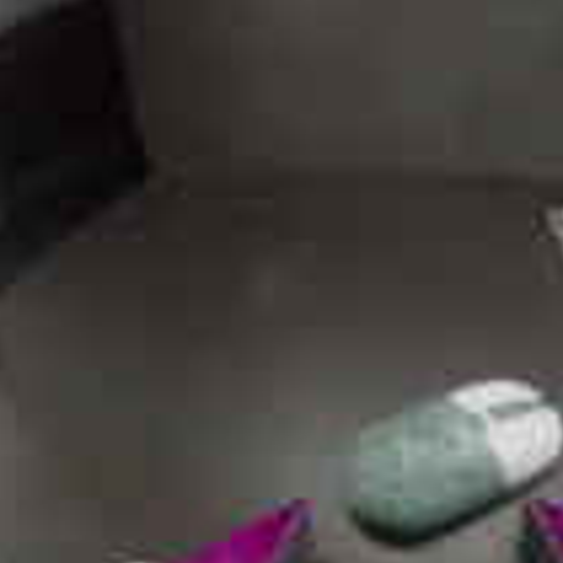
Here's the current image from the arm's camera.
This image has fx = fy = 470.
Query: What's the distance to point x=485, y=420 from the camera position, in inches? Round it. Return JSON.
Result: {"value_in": 8}
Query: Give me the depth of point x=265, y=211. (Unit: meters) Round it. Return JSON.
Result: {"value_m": 0.55}
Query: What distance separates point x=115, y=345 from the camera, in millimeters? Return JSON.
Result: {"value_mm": 380}
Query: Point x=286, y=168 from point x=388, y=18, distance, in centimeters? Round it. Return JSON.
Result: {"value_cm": 26}
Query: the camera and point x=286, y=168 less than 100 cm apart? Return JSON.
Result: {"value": true}
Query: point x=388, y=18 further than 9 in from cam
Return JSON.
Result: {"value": true}
